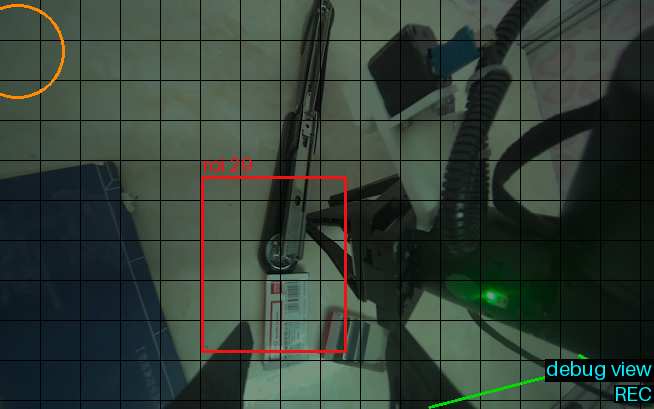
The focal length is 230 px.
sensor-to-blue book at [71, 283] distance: 0.140 meters.
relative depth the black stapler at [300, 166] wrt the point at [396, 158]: 0.081 meters.
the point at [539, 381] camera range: 0.365 meters.
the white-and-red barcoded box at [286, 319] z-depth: 0.194 meters.
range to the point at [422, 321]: 0.278 meters.
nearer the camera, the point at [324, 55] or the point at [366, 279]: The point at [366, 279].
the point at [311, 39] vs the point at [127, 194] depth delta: 0.080 meters.
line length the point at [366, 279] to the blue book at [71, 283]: 0.179 meters.
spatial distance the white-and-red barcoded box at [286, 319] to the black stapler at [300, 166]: 0.123 meters.
